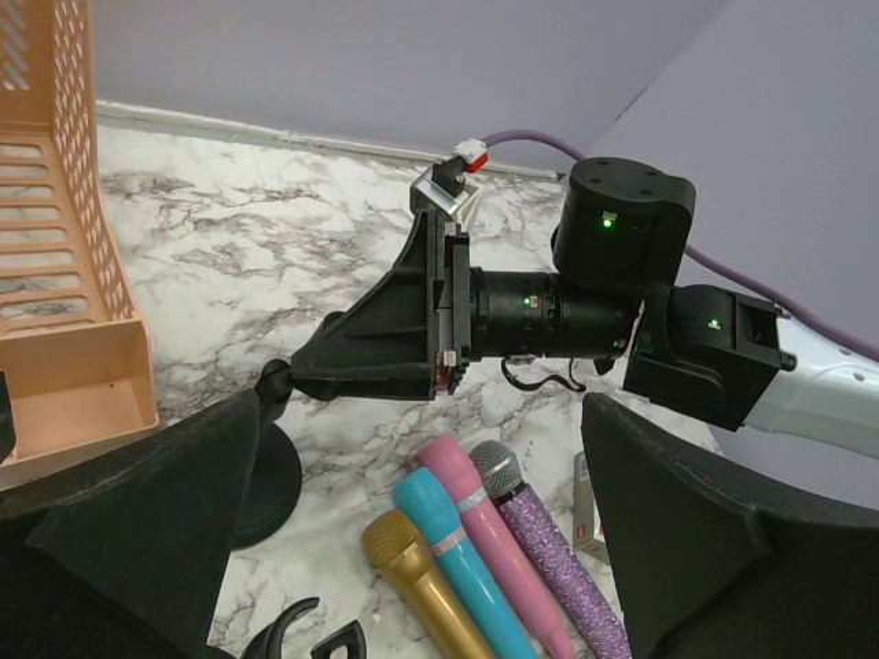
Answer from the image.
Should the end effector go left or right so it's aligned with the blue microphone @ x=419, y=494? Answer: left
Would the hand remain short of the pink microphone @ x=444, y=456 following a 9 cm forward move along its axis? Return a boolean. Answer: True
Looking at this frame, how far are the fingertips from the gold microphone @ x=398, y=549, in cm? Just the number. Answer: 31.9
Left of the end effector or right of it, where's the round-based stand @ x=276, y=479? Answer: left
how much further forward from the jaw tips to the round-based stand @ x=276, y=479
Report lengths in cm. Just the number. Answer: 10.8
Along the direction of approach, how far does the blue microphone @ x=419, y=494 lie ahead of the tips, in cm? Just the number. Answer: 11.3
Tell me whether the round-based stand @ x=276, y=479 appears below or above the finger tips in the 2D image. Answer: Below
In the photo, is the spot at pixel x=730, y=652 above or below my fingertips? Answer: Below
